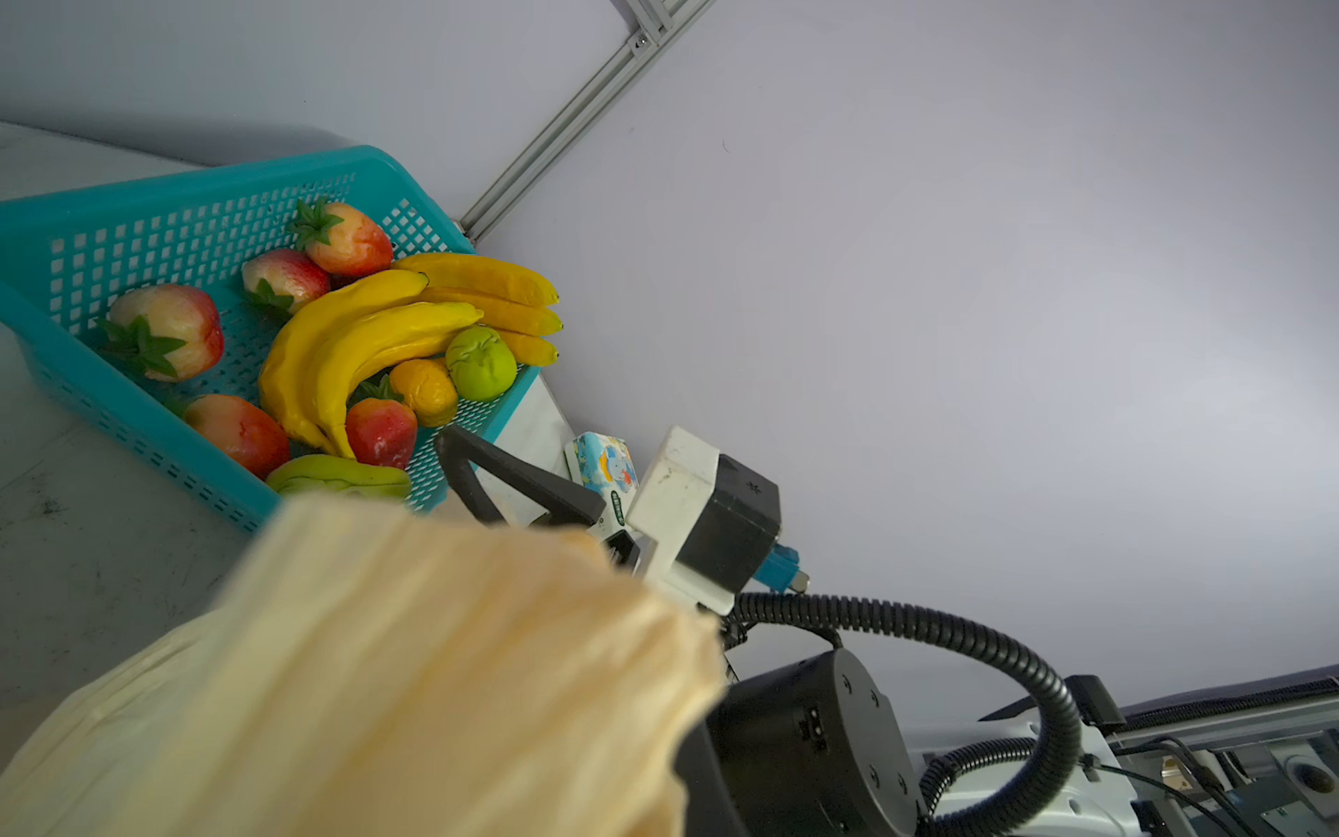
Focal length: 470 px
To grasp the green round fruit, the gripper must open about 6.2 cm.
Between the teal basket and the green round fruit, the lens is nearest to the teal basket.
